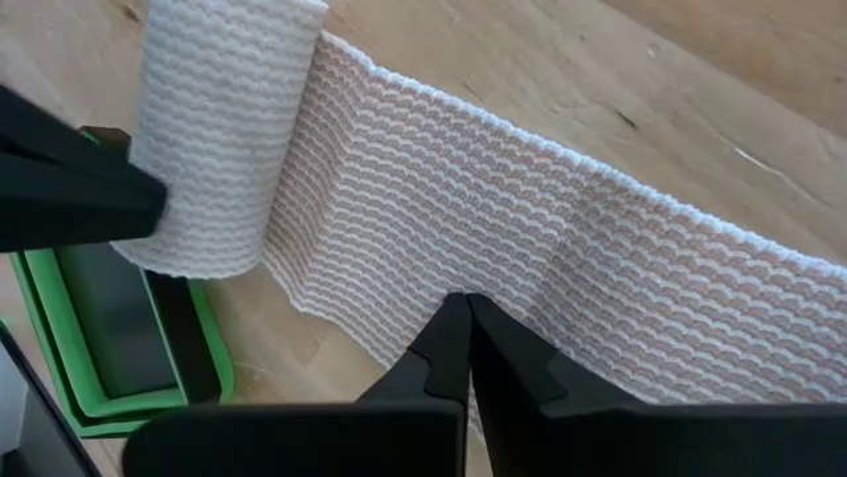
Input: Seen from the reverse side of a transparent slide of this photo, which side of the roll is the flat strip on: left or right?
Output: left
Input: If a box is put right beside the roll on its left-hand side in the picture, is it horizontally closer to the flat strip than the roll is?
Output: no
